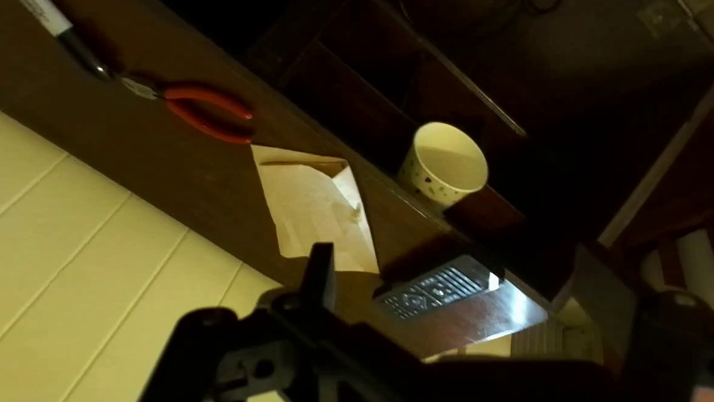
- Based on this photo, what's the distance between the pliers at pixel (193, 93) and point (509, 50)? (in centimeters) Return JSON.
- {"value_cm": 38.6}
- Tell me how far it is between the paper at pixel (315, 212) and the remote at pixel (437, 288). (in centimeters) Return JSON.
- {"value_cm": 15.1}
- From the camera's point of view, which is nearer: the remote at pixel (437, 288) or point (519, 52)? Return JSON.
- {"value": "remote at pixel (437, 288)"}
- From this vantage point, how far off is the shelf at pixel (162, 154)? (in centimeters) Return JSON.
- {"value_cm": 49.1}
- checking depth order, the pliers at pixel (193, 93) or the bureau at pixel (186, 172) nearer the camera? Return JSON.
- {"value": "pliers"}
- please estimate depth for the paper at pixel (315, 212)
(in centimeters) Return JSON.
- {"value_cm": 47.4}
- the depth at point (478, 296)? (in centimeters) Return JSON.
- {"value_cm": 49.4}
